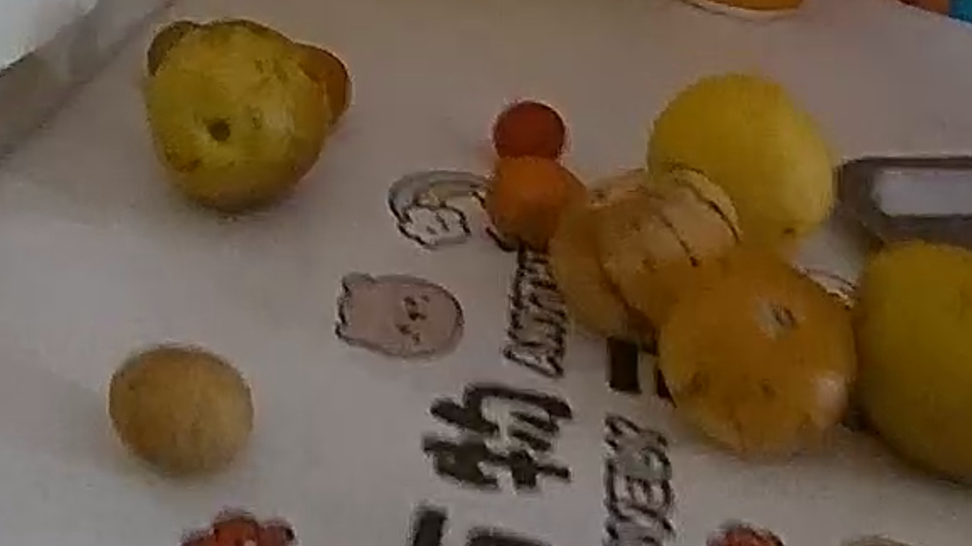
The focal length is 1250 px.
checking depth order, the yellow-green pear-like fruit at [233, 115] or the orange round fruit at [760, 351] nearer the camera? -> orange round fruit
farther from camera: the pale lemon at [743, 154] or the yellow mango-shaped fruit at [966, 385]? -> pale lemon
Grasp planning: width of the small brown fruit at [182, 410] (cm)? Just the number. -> 3.0
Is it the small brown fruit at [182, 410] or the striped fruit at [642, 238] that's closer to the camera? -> small brown fruit
